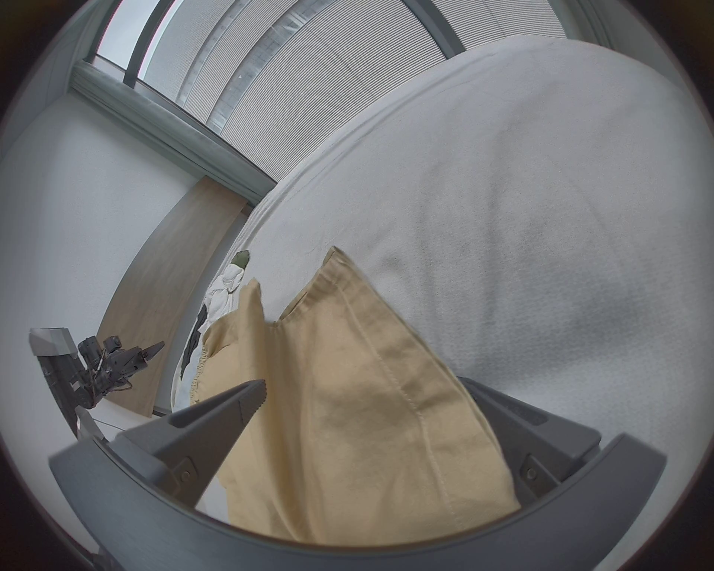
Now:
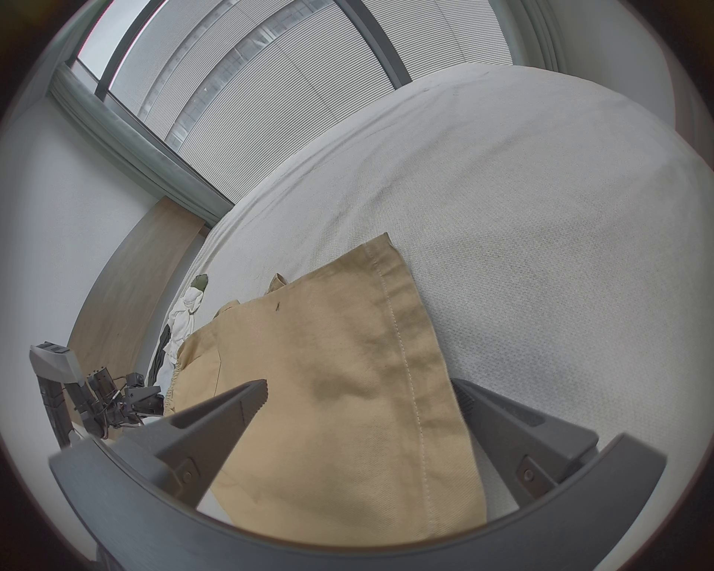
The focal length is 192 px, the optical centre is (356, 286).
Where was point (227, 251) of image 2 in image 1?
[271, 226]
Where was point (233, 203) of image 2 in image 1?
[276, 182]
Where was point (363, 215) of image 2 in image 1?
[484, 162]
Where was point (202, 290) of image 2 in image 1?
[243, 268]
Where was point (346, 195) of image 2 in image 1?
[440, 144]
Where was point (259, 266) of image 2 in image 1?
[314, 236]
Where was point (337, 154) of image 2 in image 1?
[403, 113]
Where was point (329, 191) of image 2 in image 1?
[408, 143]
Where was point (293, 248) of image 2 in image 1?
[367, 210]
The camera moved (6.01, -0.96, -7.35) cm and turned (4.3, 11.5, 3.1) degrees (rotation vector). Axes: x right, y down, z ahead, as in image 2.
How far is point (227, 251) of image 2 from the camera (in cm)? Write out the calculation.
Same point in image 1: (271, 226)
Lens distortion: too large to triangulate
Estimated depth: about 52.9 cm
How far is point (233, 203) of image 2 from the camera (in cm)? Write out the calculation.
Same point in image 1: (276, 182)
Lens distortion: too large to triangulate
Estimated depth: about 120.4 cm
